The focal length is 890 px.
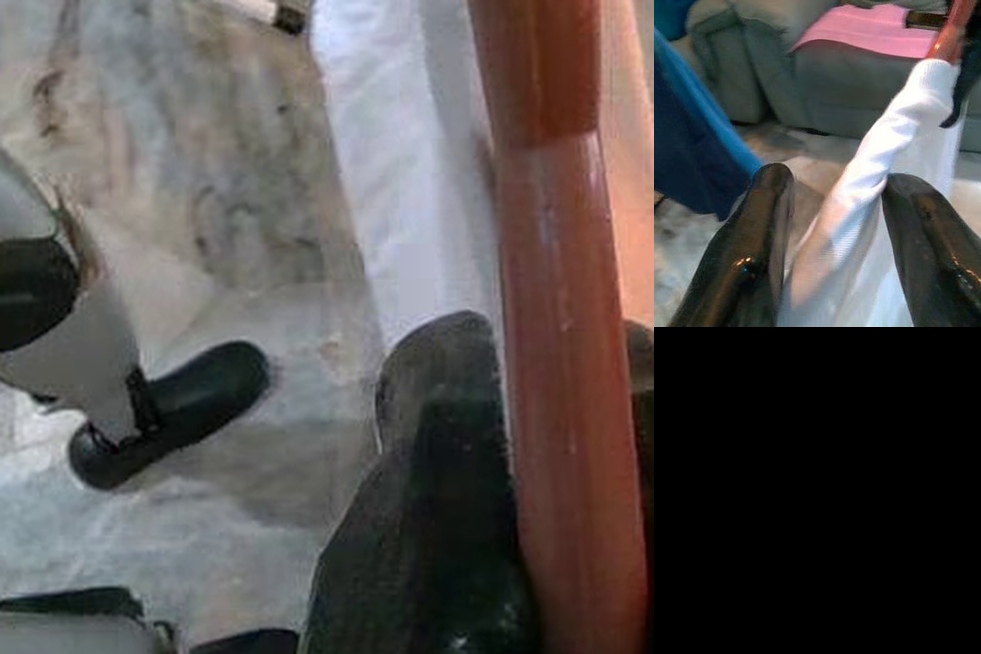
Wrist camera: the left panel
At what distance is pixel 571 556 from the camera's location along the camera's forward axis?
56 millimetres

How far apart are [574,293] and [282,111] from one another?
942mm

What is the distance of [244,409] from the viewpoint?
2.749 ft

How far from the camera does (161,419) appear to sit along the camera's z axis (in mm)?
804

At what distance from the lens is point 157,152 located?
973 mm

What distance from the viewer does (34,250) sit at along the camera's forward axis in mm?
492

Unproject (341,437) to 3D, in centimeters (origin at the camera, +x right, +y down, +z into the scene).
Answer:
(1.5, 10.1, 81.7)

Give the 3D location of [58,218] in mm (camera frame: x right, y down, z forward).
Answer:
(-146, -60, 521)

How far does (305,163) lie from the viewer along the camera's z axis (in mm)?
939

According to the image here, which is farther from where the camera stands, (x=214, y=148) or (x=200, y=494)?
(x=214, y=148)

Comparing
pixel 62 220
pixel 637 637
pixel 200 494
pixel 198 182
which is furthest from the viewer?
pixel 198 182

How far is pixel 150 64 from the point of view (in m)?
1.020

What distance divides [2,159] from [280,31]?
60.3 cm

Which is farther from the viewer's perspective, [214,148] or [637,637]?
[214,148]

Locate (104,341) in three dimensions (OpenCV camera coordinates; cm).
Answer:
(-13.8, 0.9, 58.9)

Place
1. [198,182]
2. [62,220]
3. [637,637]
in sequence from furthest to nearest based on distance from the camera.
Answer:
[198,182] → [62,220] → [637,637]

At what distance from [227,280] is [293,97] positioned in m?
0.223

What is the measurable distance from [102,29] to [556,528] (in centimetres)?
108.5

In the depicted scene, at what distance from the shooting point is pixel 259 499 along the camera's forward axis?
80.6cm

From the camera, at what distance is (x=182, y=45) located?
102.5cm

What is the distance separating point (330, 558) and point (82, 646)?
36.4cm

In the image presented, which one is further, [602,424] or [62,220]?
[62,220]

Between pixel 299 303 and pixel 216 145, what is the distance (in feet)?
0.686
